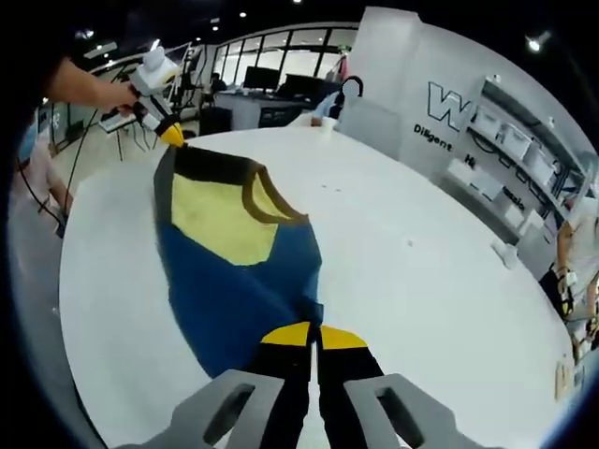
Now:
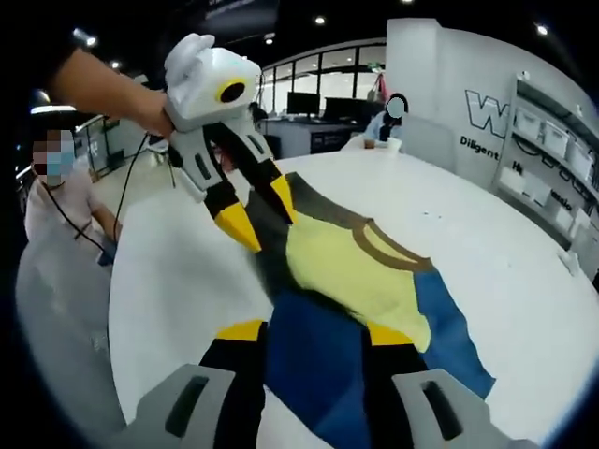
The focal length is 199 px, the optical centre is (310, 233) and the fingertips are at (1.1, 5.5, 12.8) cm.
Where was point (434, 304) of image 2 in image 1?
[292, 254]
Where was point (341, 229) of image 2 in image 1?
[232, 187]
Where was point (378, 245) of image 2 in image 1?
[260, 202]
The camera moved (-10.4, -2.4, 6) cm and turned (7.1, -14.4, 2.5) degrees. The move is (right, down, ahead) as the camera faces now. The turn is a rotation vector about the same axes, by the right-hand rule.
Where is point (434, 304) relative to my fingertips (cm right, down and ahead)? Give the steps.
Match in image 1: (292, 254)
Lens distortion: too large to triangulate
Depth ≈ 19.0 cm
Right of the camera ≈ 14.6 cm
Down from the camera ≈ 8.3 cm
Offset = (right, down, depth) - fingertips = (14.6, 8.3, 19.0) - (1.1, 5.5, 12.8) = (13.5, 2.8, 6.2) cm
Between the fingers? no
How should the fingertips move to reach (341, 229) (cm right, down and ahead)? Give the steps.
Match in image 1: (232, 187)
Lens distortion: too large to triangulate
Depth ≈ 30.5 cm
Right of the camera = (x - centre x) * depth / focal length = (341 - 310) * 30.5 / 199 = 4.8 cm
Down from the camera = (y - centre y) * depth / focal length = (229 - 233) * 30.5 / 199 = -0.6 cm
Offset = (right, down, depth) - fingertips = (4.8, -0.6, 30.5) - (1.1, 5.5, 12.8) = (3.7, -6.1, 17.7) cm
Between the fingers? no
